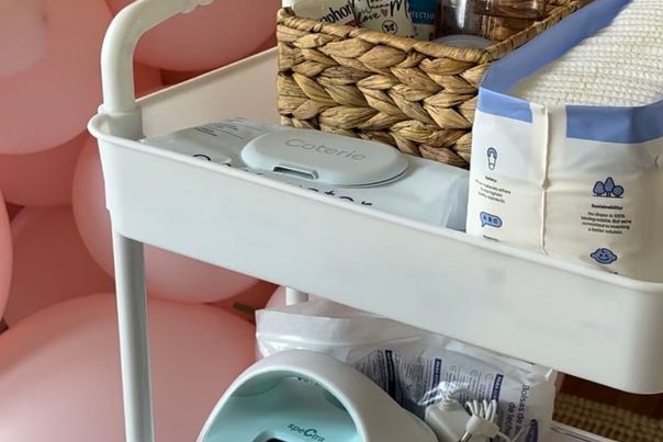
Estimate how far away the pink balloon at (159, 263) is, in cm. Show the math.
Opposite edges: (81, 150), (245, 292)
Actual span ≈ 22.5 cm
Apparent span = √((245 − 81)² + (292 − 150)²) = 217 px
Focal length ≈ 1060 px
Distance = focal length × actual span / apparent span = 1060 × 22.5 / 217 = 109.9 cm
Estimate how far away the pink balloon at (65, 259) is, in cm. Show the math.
Opposite edges: (24, 207), (24, 318)
Actual span ≈ 12.6 cm
Apparent span = 318 − 207 = 111 px
Distance = focal length × actual span / apparent span = 1060 × 12.6 / 111 = 120.3 cm
